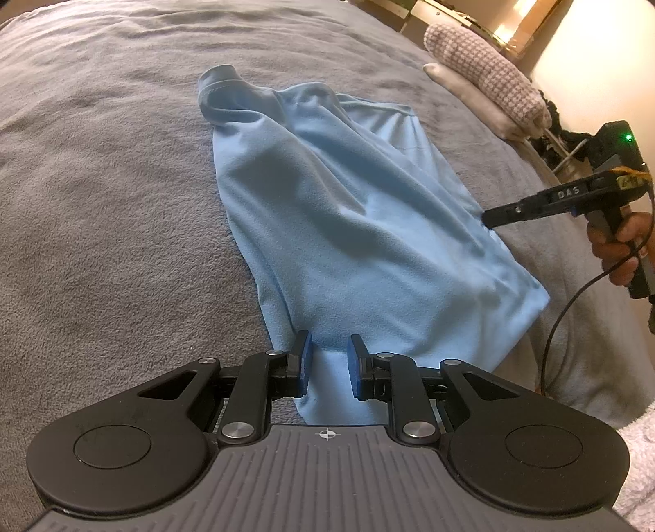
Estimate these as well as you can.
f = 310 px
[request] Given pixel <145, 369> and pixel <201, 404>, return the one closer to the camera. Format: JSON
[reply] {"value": "pixel <201, 404>"}
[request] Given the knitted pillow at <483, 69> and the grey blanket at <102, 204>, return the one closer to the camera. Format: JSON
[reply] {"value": "grey blanket"}
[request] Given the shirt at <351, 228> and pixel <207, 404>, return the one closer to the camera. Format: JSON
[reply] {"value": "pixel <207, 404>"}
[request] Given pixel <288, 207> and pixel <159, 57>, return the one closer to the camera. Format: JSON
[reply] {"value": "pixel <288, 207>"}
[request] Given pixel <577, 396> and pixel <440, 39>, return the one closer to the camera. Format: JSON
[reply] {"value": "pixel <577, 396>"}
